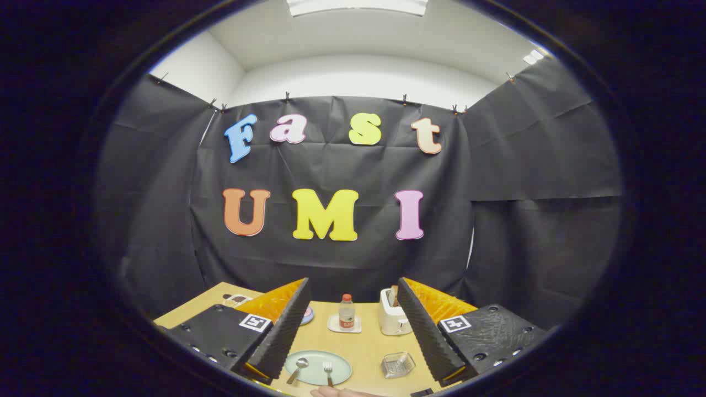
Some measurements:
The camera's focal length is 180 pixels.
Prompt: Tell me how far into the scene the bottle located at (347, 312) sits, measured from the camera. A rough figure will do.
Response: 50 cm

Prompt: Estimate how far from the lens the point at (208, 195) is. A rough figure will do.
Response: 85 cm

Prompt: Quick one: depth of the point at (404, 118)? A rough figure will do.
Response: 107 cm

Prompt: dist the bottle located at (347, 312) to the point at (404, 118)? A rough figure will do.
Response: 129 cm

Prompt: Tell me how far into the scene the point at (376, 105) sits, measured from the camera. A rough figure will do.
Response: 107 cm

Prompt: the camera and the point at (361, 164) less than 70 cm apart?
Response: nope

